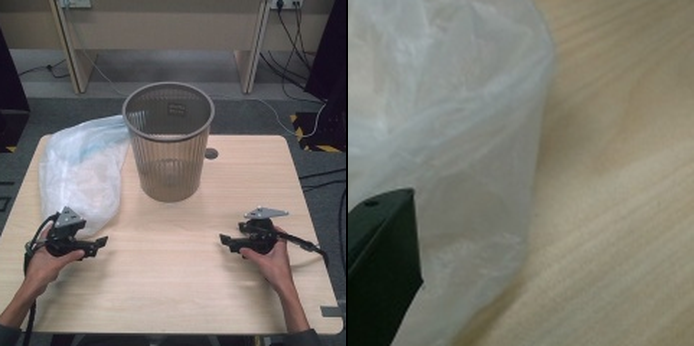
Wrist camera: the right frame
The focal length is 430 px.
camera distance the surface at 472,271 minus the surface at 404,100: -3.8 cm
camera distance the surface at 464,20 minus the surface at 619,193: 4.9 cm
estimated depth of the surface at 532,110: 16.8 cm
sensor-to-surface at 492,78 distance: 17.7 cm
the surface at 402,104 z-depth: 16.9 cm
